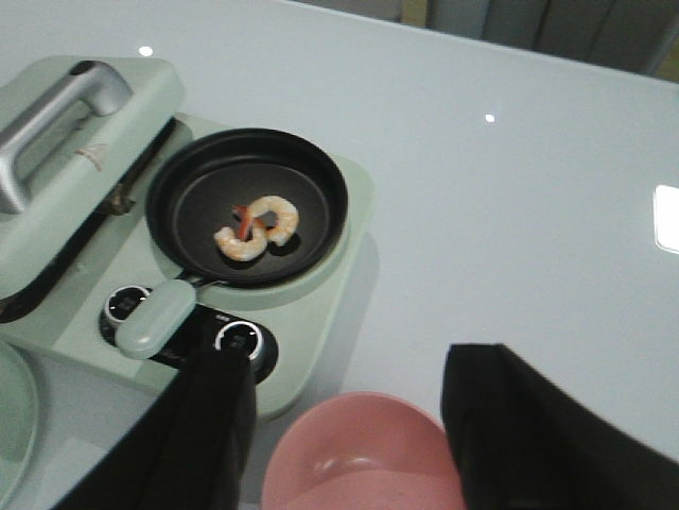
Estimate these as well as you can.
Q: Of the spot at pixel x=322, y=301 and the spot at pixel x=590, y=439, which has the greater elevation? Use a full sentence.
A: The one that's higher is the spot at pixel x=590, y=439.
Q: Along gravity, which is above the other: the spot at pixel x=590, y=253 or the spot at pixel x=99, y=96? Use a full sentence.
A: The one that's higher is the spot at pixel x=99, y=96.
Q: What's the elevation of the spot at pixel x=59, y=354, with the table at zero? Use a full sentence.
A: Relative to the table, the height of the spot at pixel x=59, y=354 is 5.6 centimetres.
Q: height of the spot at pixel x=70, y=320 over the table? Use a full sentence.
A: Relative to the table, the height of the spot at pixel x=70, y=320 is 5.8 centimetres.
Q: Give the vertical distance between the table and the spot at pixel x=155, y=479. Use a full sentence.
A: Measured up from the table, the spot at pixel x=155, y=479 is at 32.5 centimetres.
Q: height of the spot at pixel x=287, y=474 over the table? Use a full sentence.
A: Measured up from the table, the spot at pixel x=287, y=474 is at 3.6 centimetres.
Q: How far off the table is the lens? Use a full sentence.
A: The lens's height over the table is 40.4 centimetres.
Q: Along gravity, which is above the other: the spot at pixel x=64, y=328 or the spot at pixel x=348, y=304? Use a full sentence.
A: Of the spot at pixel x=64, y=328 and the spot at pixel x=348, y=304, the spot at pixel x=64, y=328 is higher.
